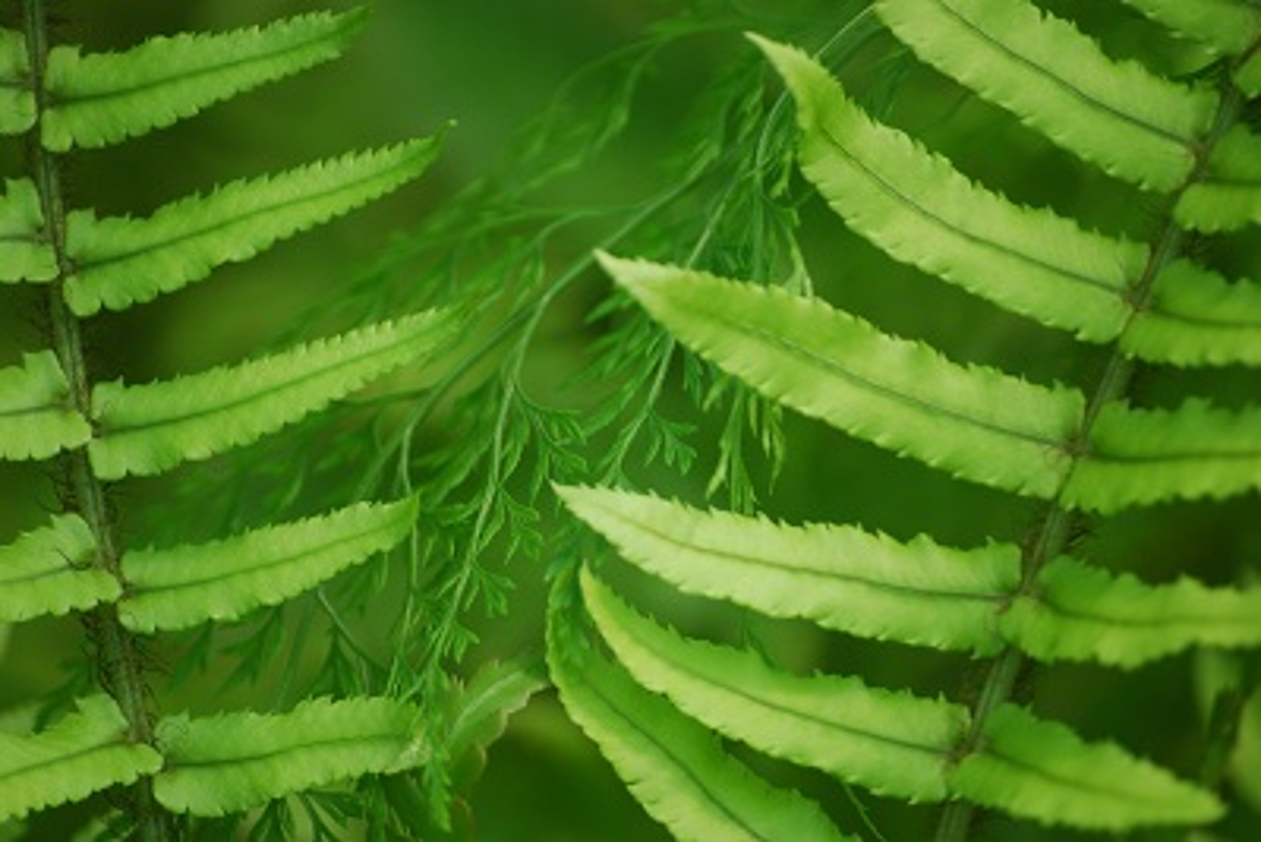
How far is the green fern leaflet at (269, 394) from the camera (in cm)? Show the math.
Edge pixels: (92, 412), (451, 330)
Actual span ≈ 4.9 cm
Span in the image = √((451 - 92)² + (412 - 330)²) = 368 px
Focal length ≈ 10430 px
Depth = focal length × actual span / span in the image = 10430 × 4.9 / 368 = 138.9 cm
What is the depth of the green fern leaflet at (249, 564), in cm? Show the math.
Edge pixels: (119, 600), (403, 538)
Actual span ≈ 3.8 cm
Span in the image = √((403 - 119)² + (600 - 538)²) = 291 px
Depth = focal length × actual span / span in the image = 10430 × 3.8 / 291 = 136.2 cm
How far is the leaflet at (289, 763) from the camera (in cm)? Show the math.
Edge pixels: (152, 778), (424, 744)
Actual span ≈ 3.6 cm
Span in the image = √((424 - 152)² + (778 - 744)²) = 274 px
Depth = focal length × actual span / span in the image = 10430 × 3.6 / 274 = 137.0 cm
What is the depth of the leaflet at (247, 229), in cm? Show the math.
Edge pixels: (64, 243), (429, 164)
Actual span ≈ 4.9 cm
Span in the image = √((429 - 64)² + (243 - 164)²) = 373 px
Depth = focal length × actual span / span in the image = 10430 × 4.9 / 373 = 137.0 cm
